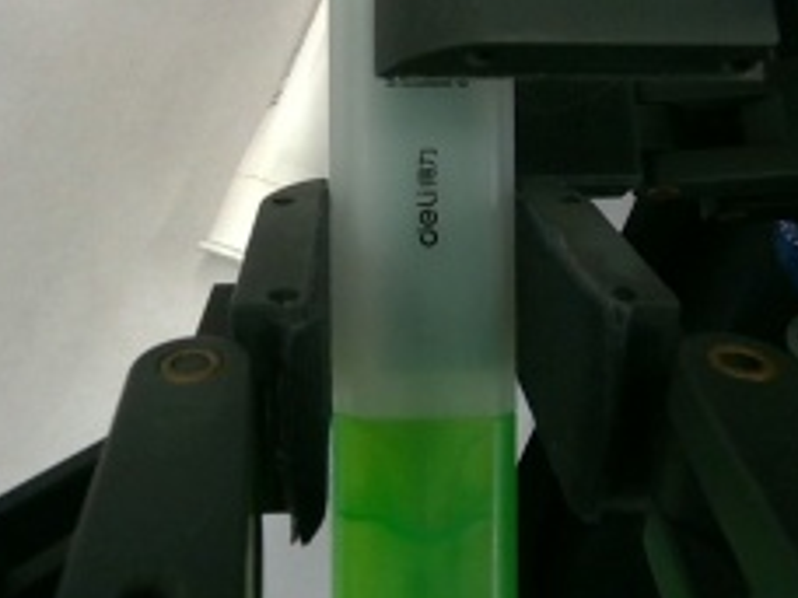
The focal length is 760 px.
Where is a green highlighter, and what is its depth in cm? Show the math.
Location: (421, 131)
Opposite edges: (334, 210), (509, 209)
Size in the image = sqrt((509 - 334)^2 + (210 - 209)^2) = 175 px
Actual size: about 2.0 cm
Distance = focal length * actual size / size in the image = 760 * 2.0 / 175 = 8.7 cm
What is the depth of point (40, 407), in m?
0.17
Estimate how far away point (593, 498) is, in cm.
7.0
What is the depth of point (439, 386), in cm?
8.4
